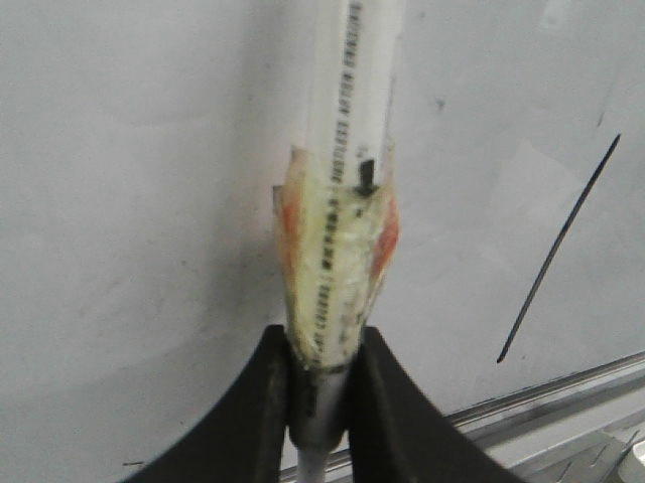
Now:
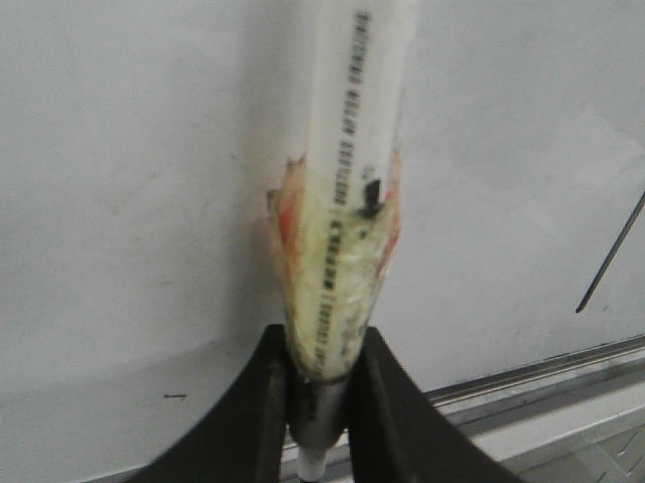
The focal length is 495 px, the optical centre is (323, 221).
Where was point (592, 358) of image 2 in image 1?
[516, 401]
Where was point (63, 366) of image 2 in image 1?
[33, 444]
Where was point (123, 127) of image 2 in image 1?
[92, 246]
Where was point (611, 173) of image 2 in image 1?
[513, 248]
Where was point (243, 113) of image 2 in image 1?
[194, 227]
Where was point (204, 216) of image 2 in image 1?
[160, 310]
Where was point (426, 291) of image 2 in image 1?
hidden
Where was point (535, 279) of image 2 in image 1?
[457, 337]
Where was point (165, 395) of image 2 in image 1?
[124, 463]
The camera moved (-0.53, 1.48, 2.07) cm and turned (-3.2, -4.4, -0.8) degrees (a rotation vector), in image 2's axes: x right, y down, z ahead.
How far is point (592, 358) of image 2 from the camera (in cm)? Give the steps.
Match in image 1: (516, 401)
Lens distortion: small
Corrected for the turn = (516, 401) rotated by (3.2, 4.4, 0.8) degrees = (555, 379)
Parallax in x = 555 - 592 = -37 px
Pixels from centre = 555 - 323 = 232 px
Depth = (focal length * move right - pixels from centre * move ahead) / parallax = (495 * (-0.53) - 232 * 2.07) / (-37) = (-262.35 - 480.24) / (-37) = -742.59 / (-37) = 20.1 cm
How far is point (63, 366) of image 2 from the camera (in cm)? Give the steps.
Match in image 1: (33, 444)
Lens distortion: small
Corrected for the turn = (33, 444) rotated by (3.2, 4.4, 0.8) degrees = (85, 400)
Parallax in y = 400 - 366 = 34 px
Pixels from centre = 400 - 221 = 179 px
Depth = (focal length * move down - pixels from centre * move ahead) / parallax = (495 * 1.48 - 179 * 2.07) / 34 = (732.6 - 370.53) / 34 = 362.07 / 34 = 10.6 cm
